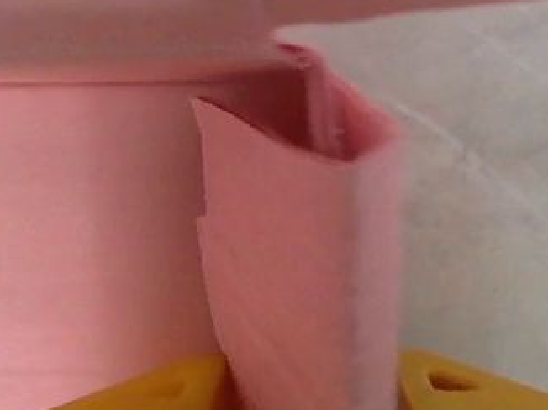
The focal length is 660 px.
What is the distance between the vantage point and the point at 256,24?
0.084 metres

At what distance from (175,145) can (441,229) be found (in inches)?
1.52

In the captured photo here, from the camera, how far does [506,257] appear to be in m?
0.094

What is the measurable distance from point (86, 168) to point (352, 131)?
36mm

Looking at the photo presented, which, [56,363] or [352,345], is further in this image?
[56,363]

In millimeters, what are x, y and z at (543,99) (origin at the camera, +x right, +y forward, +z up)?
(36, 87, 14)

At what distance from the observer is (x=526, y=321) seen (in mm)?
96

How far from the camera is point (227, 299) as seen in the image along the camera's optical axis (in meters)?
0.089

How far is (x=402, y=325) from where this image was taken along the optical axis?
0.097m

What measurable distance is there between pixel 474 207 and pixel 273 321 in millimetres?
33

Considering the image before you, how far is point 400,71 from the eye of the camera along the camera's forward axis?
0.086 metres

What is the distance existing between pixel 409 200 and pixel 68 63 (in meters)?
0.050

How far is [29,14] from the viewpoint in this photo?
0.279 ft

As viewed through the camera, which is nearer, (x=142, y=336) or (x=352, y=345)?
(x=352, y=345)

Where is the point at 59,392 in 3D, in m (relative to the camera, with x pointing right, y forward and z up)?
(-0.032, 0.102, -0.028)

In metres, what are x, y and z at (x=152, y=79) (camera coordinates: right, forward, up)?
(-0.016, 0.087, 0.017)

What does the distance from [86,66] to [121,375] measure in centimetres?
4.6

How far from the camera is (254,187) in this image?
0.079m

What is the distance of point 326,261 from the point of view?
0.233ft

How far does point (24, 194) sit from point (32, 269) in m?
0.011
